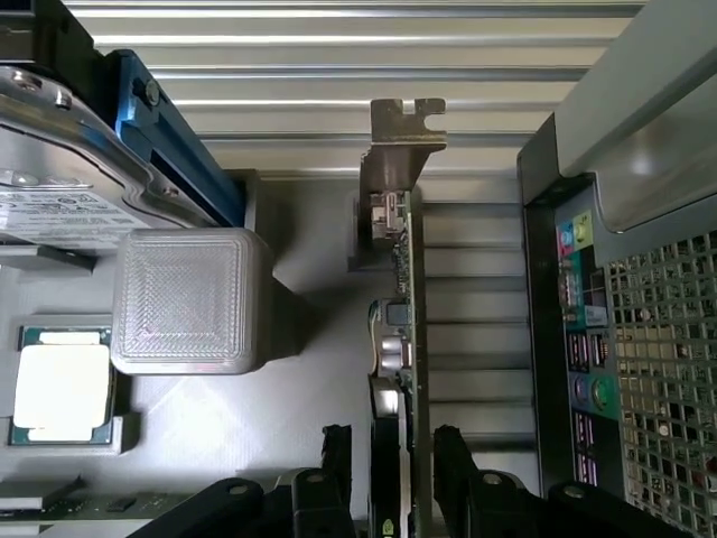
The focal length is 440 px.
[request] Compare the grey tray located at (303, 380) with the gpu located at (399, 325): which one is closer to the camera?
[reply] The gpu
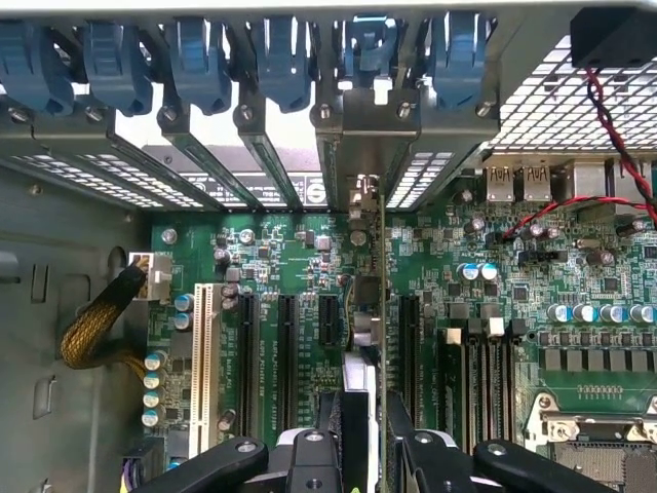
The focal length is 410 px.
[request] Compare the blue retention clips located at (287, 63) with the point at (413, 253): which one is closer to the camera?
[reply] The blue retention clips located at (287, 63)
